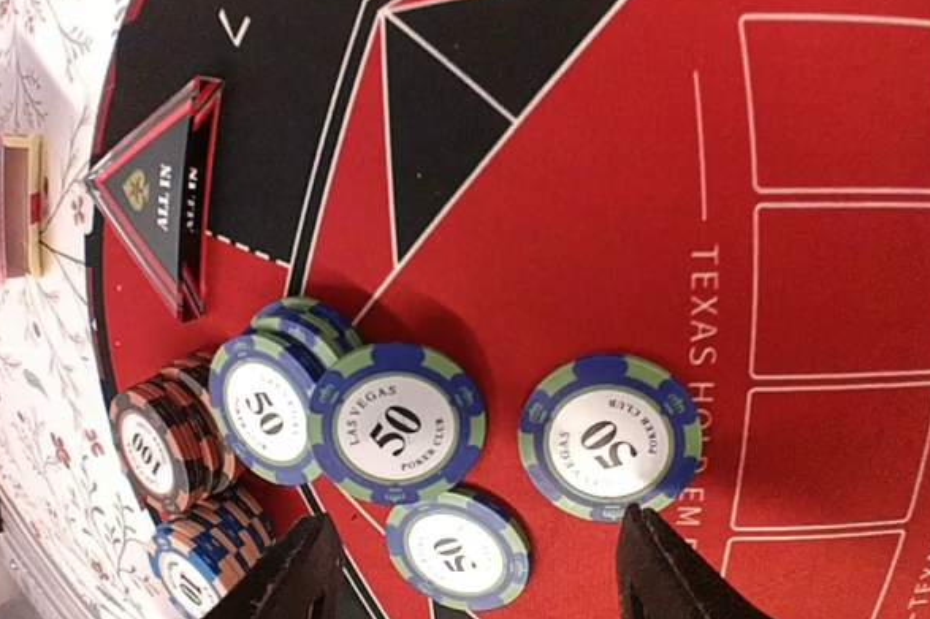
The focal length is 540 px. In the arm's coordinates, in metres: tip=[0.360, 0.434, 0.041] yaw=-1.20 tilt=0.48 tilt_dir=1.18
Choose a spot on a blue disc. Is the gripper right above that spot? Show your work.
Blue disc: at (396, 426)
Where the gripper would land: (515, 477)
Gap right in the picture ≈ -0.023 m
Gap up in the picture ≈ 0.015 m
Picture right, in the arm's axes = (cos(yaw), sin(yaw)) = (cos(-1.20), sin(-1.20)) = (0.362, -0.932)
Picture up, in the arm's axes = (-sin(yaw), cos(yaw)) = (0.932, 0.362)
Move = gap right × picture right + gap up × picture up = -0.023 × (0.362, -0.932) + 0.015 × (0.932, 0.362) = (0.006, 0.027) m
New position = tip + move = (0.360, 0.434) + (0.006, 0.027) = (0.366, 0.461) m
Distance to move = √(0.006² + 0.027²) = 0.028 m
Lined up (within 0.02 m)? 0.028 ≥ 0.02, so no
